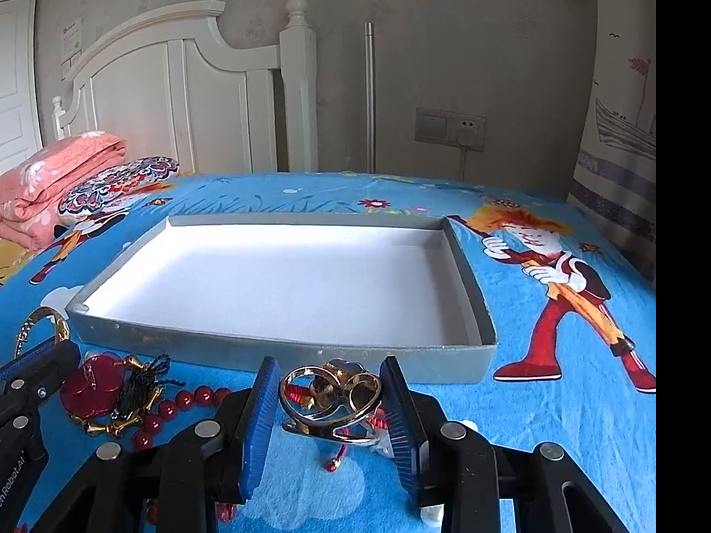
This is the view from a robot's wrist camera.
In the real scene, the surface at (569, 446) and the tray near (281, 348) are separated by 17.3 cm, point to point.
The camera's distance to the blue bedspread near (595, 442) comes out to 12.4 cm.
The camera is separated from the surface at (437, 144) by 77.7 cm.
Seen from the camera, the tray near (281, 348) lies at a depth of 17.2 cm.
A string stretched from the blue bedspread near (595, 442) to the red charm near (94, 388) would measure 29.4 cm.
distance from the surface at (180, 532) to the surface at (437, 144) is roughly 87.4 cm
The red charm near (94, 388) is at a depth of 15.2 cm.
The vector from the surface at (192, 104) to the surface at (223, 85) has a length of 14.6 cm.
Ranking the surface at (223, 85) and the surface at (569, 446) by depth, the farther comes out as the surface at (223, 85).
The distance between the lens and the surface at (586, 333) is 20.2 cm.
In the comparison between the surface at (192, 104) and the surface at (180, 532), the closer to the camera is the surface at (180, 532).
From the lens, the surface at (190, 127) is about 97.5 cm away.
